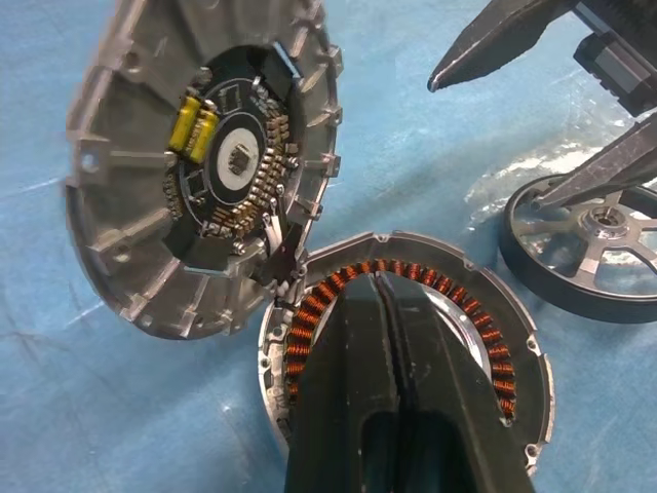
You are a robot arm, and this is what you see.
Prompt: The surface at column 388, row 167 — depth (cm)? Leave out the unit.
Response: 21.8

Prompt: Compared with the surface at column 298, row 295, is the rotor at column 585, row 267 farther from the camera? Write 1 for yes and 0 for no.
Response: 1

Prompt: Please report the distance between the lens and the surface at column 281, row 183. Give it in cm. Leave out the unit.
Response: 12.3

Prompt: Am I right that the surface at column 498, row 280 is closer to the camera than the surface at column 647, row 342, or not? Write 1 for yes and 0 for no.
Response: 1

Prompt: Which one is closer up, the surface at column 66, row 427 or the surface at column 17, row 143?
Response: surface at column 66, row 427

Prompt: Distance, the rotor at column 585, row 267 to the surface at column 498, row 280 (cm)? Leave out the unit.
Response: 4.8

